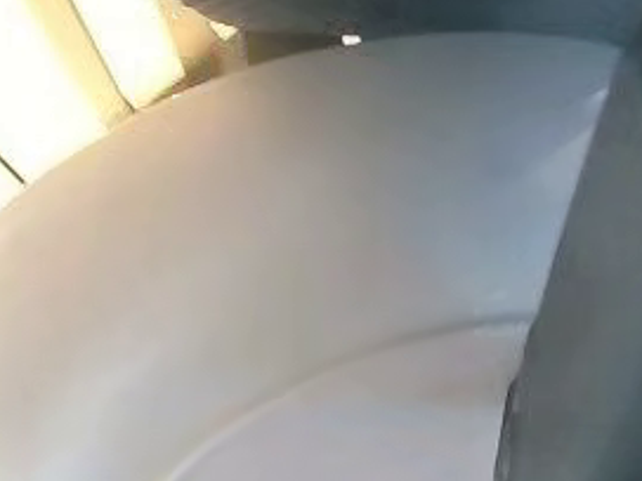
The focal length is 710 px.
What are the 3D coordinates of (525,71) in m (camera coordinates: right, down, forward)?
(0.030, -0.025, 0.105)

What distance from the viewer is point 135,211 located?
5.08 inches

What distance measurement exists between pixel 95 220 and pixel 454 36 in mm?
70

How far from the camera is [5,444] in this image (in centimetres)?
12.2

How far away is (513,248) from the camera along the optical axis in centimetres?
11.0

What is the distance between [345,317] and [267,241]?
1.8cm

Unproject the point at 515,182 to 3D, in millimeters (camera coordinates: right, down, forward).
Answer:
(30, -9, 109)

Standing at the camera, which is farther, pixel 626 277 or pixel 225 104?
pixel 225 104

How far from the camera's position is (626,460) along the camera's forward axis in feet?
0.197

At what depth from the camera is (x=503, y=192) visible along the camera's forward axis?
0.109 metres

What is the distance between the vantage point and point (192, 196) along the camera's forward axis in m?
0.123

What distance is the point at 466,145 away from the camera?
0.357 feet

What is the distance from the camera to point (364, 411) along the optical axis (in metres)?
0.106

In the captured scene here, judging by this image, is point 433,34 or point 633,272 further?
point 433,34

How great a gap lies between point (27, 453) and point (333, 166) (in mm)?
60

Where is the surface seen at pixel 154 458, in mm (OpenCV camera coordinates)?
(-21, 29, 105)

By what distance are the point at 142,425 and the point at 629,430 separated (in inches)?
2.64

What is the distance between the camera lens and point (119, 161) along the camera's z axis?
13.3 centimetres

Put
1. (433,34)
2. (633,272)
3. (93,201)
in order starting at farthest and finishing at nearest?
(93,201) > (433,34) > (633,272)

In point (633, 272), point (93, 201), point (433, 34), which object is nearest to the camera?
point (633, 272)

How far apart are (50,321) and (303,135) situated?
4.3 centimetres

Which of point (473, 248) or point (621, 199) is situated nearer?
point (621, 199)
